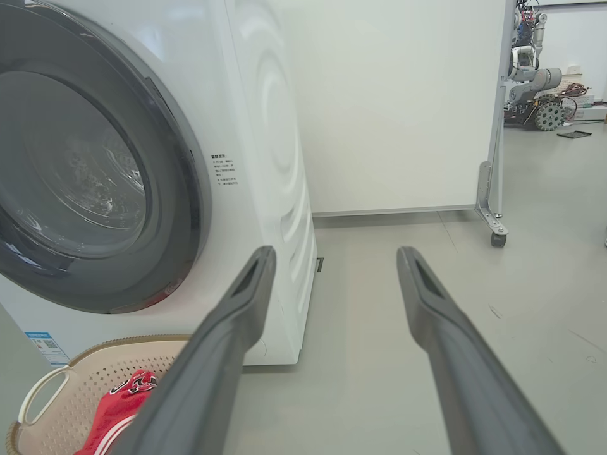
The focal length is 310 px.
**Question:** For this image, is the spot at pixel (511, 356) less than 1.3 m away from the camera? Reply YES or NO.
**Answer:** YES

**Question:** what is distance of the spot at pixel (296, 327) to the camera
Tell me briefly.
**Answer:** 0.647 m, roughly.

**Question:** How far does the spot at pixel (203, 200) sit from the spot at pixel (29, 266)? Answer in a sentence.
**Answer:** My estimate is 0.309 m.

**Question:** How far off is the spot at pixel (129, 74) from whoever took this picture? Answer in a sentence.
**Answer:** It's about 0.356 m away.

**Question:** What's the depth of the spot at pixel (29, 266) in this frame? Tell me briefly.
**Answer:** Approximately 0.497 m.

